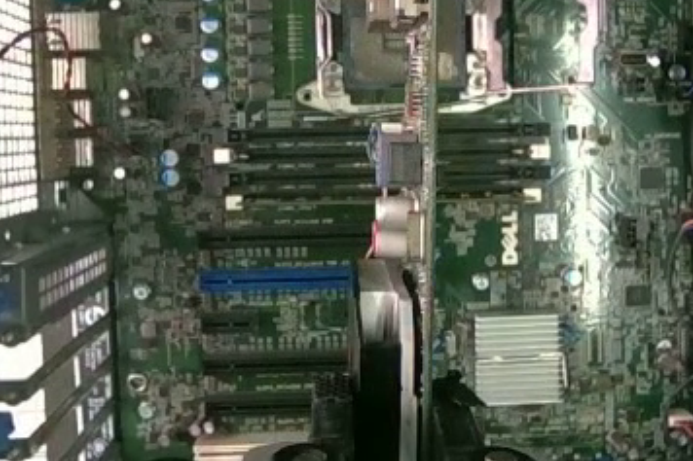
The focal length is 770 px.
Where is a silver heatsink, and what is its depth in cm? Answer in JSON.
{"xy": [524, 356], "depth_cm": 37.3}
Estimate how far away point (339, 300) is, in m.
0.372
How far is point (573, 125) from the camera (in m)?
0.372
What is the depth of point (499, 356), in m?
0.372
